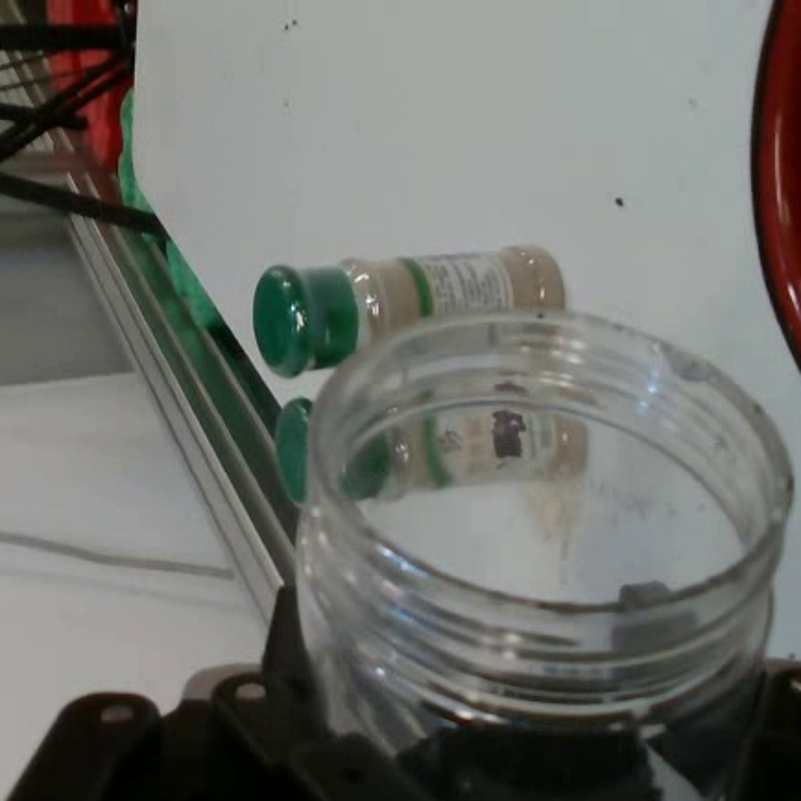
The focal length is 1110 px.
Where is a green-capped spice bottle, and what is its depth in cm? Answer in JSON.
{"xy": [314, 314], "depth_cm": 35.2}
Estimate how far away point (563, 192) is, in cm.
38.3
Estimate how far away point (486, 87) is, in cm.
41.8
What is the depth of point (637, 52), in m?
0.341
